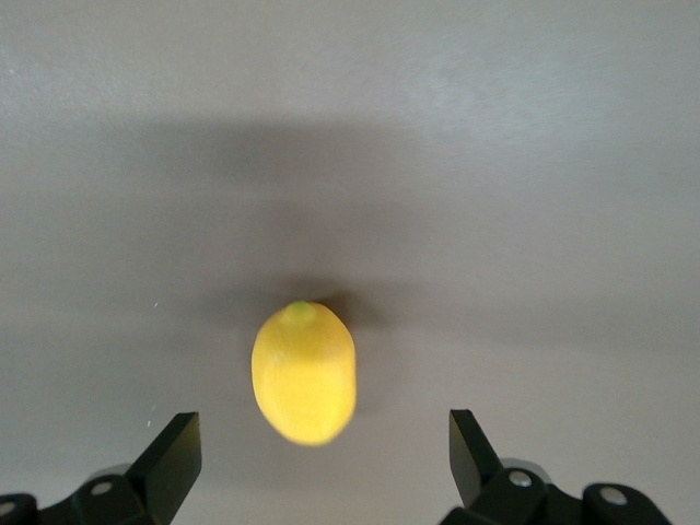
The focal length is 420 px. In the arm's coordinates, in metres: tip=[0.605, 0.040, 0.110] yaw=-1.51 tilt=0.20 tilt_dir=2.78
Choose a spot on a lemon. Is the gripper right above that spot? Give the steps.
Lemon: pixel (302, 365)
Where the gripper would land: (343, 325)
Offset right in the image ≈ -0.021 m
Offset up in the image ≈ -0.013 m
Image right, in the arm's axes = (cos(yaw), sin(yaw)) = (cos(-1.51), sin(-1.51)) = (0.061, -0.998)
Image up, in the arm's axes = (-sin(yaw), cos(yaw)) = (0.998, 0.061)
Move = offset right × image right + offset up × image up = -0.021 × (0.061, -0.998) + (-0.013) × (0.998, 0.061) = (-0.014, 0.020) m
Goal = tip + move = (0.605, 0.040) + (-0.014, 0.020) = (0.591, 0.060) m
Distance to move = √((-0.014)² + 0.020²) = 0.024 m
Lined up (within 0.02 m)? 0.024 ≥ 0.02, so no
